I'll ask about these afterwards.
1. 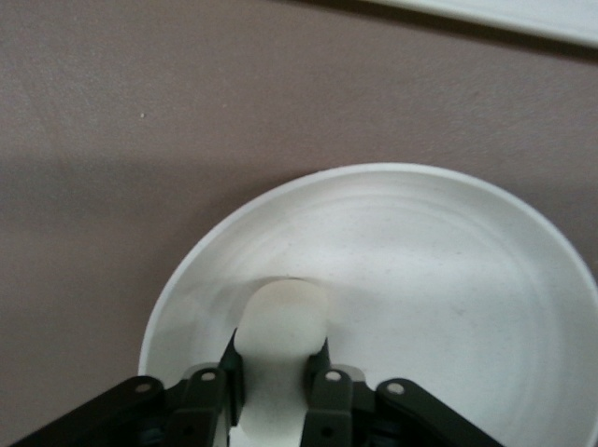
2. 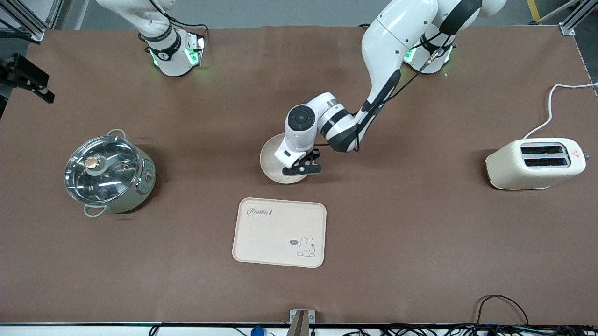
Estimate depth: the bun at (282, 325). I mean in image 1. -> Maybe 13.5 cm.
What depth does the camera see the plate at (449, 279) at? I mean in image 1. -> The camera is 16.1 cm from the plate at (449, 279).
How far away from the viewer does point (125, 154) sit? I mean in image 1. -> Depth: 15.1 cm.
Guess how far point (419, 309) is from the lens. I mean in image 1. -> It's roughly 16.5 cm from the lens.
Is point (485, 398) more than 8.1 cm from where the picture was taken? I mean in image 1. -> Yes.
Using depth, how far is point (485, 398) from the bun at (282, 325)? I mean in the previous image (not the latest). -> Estimated: 11.4 cm.
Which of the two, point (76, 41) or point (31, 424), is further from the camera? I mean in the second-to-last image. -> My answer is point (31, 424).
